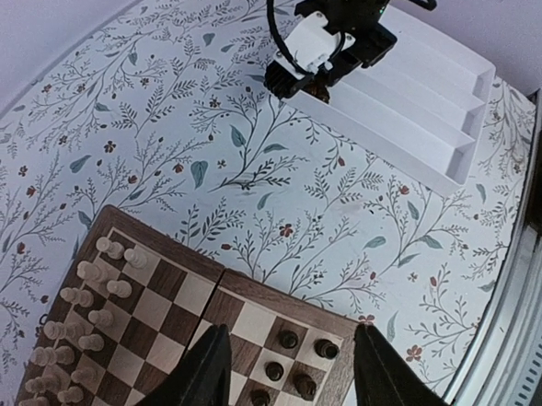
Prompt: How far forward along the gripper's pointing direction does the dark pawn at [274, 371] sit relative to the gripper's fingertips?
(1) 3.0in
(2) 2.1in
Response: (1)

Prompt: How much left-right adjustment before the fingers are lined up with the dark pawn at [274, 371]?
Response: Left by 0.6in.

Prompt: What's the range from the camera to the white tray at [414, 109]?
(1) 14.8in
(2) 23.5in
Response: (1)

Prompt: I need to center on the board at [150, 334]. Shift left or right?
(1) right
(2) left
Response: (2)

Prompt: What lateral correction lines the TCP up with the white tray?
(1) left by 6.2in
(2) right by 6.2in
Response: (2)

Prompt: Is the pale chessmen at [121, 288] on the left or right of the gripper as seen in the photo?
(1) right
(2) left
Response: (2)

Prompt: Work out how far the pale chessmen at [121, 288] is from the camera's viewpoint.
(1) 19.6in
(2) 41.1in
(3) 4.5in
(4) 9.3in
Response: (4)

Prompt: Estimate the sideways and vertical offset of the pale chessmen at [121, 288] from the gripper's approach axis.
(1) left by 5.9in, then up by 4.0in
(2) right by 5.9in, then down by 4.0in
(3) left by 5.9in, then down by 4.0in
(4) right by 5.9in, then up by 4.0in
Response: (3)

